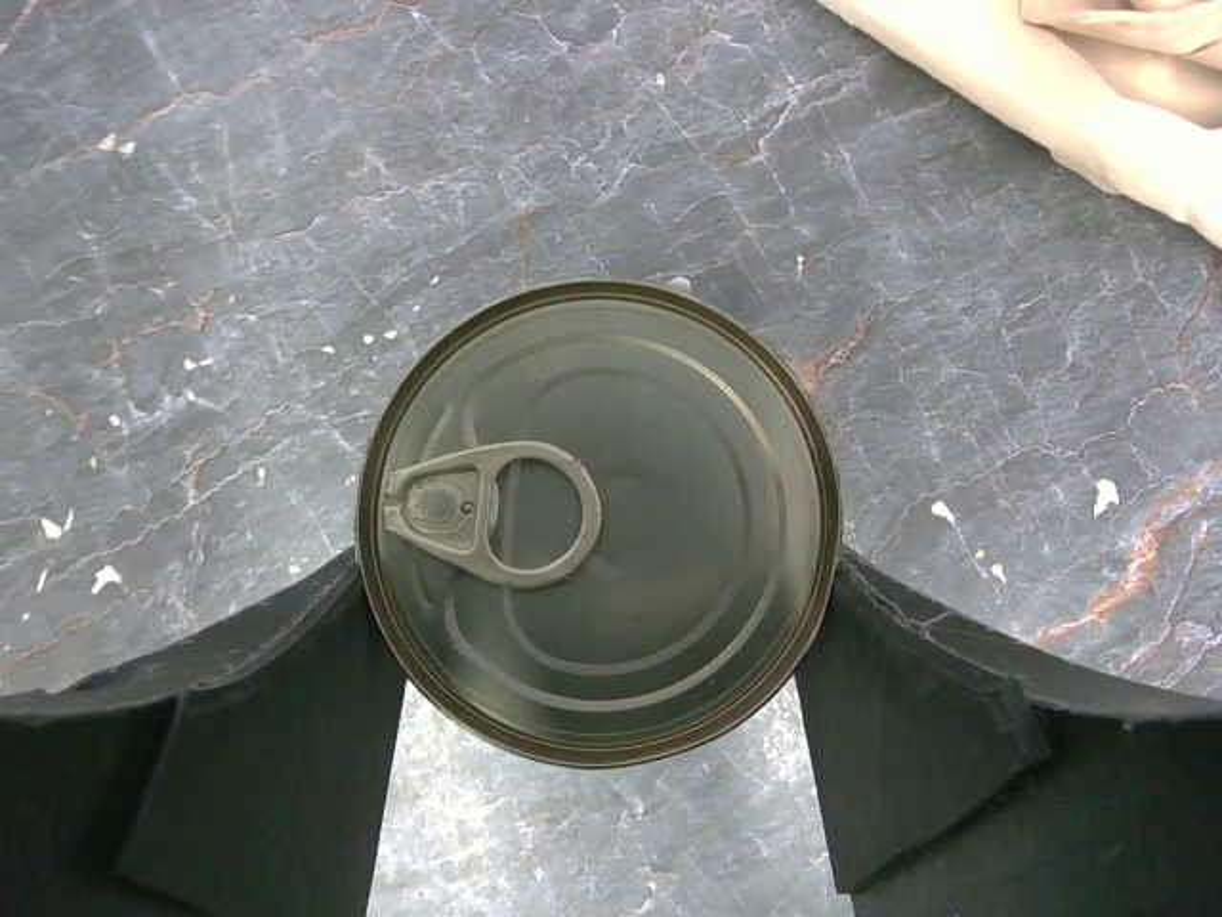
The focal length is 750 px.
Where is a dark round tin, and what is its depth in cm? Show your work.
Pixel: (600, 507)
Endpoints: (540, 288), (657, 757)
Apparent span = √((657 - 540)² + (757 - 288)²) = 483 px
Physical span ≈ 7.5 cm
Depth = focal length · physical span / apparent span = 750 · 7.5 / 483 = 11.6 cm
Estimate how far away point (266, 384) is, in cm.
24.0
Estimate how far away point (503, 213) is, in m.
0.234
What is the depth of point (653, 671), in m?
0.113
